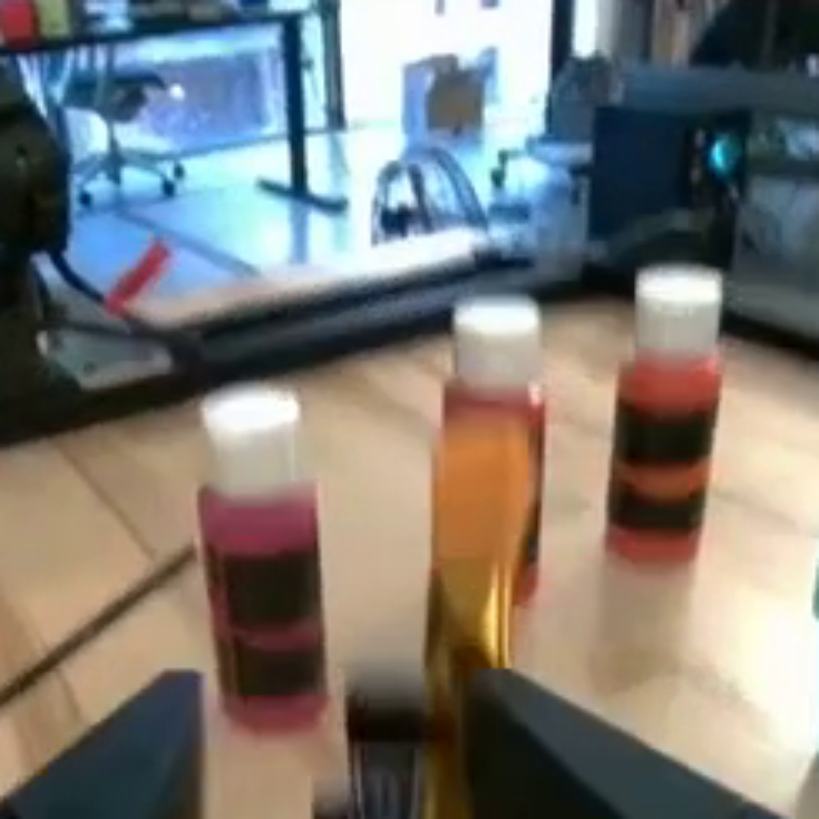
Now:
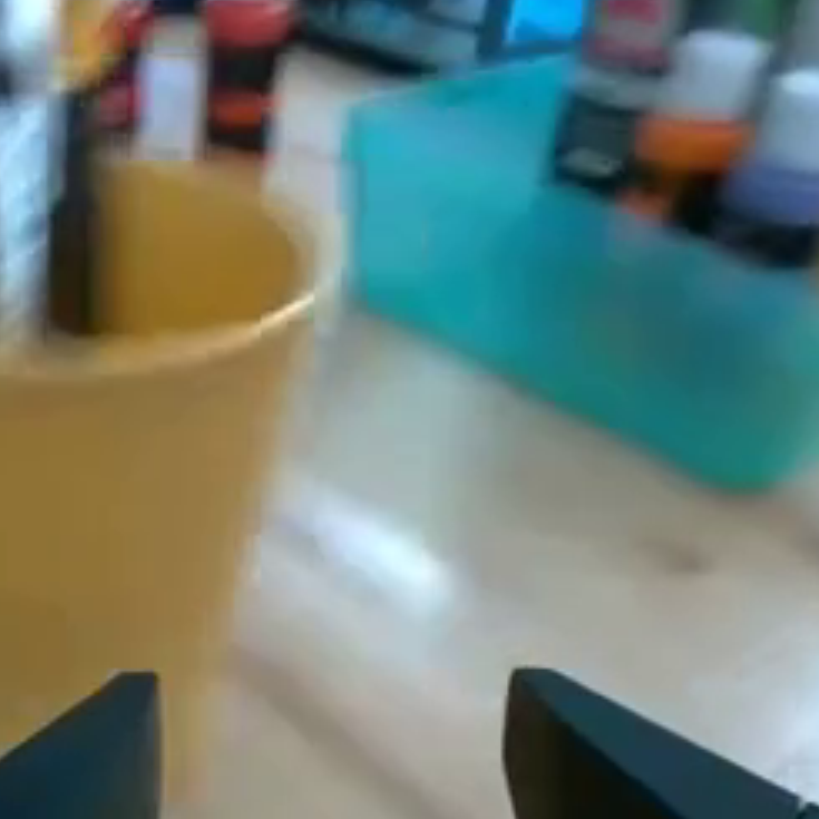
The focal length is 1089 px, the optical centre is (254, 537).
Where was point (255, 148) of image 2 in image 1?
[675, 522]
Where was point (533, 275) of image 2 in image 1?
out of view
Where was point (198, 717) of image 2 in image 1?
out of view
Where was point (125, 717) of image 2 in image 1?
on the gripper
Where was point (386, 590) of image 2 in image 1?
out of view
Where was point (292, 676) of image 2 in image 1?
out of view
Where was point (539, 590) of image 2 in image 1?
out of view
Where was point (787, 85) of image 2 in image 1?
out of view
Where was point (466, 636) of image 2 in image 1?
out of view
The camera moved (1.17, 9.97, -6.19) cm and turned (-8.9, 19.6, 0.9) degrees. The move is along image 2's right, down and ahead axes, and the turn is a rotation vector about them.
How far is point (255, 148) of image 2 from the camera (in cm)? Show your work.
In image 1: (675, 522)
Lens distortion: small
With the camera's turn undone = (675, 522) rotated by (8.9, -19.6, -0.9) degrees = (284, 353)
Shift in y = 353 - 148 = 205 px
Pixels from centre = 353 - 537 = -184 px
Depth = (focal length * move down - pixels from centre * move ahead) / shift = (1089 * 9.97 - (-184) * (-6.19)) / 205 = (10857.33 - 1138.96) / 205 = 9718.37 / 205 = 47.4 cm
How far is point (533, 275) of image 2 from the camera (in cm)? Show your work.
In image 1: out of view, so can't triangulate
Estimated depth ≈ 33.2 cm
